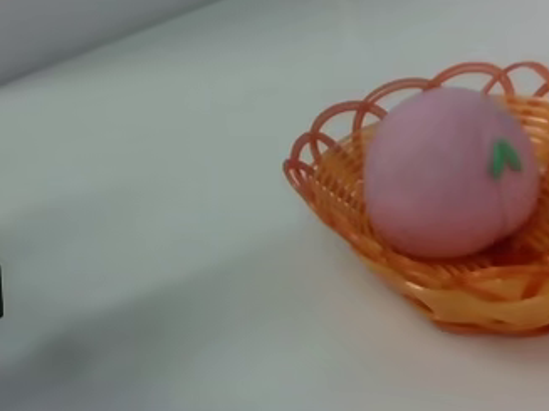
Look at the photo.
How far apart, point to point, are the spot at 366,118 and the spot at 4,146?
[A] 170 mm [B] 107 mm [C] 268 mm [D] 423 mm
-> [C]
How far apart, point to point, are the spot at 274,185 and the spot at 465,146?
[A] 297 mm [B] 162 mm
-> [B]
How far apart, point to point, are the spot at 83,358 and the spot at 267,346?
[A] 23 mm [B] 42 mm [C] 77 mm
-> [C]
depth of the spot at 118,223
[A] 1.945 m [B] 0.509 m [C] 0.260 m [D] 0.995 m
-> [B]
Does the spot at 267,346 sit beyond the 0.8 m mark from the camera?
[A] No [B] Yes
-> [A]
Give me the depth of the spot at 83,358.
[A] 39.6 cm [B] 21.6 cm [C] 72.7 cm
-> [A]
